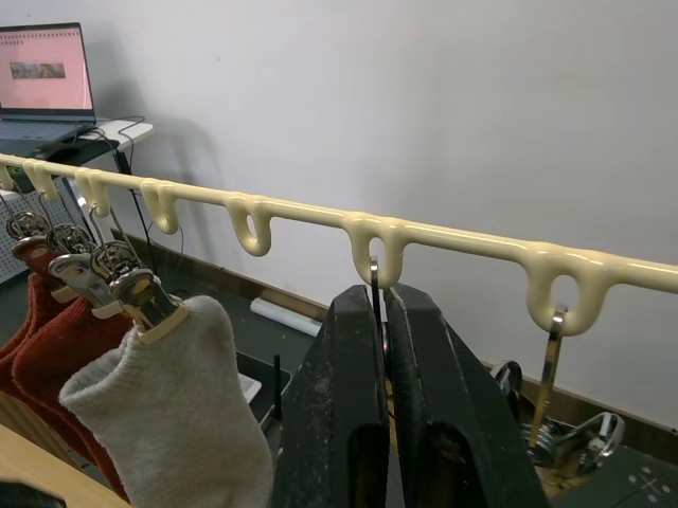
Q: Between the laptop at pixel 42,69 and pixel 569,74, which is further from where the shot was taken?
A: That's the laptop at pixel 42,69.
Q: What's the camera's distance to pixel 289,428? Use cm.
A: Looks like 6.1 cm.
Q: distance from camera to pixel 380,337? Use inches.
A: Roughly 3.1 in from the viewpoint.
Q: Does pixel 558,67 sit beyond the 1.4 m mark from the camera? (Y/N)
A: N
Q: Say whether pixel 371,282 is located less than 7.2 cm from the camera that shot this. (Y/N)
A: N
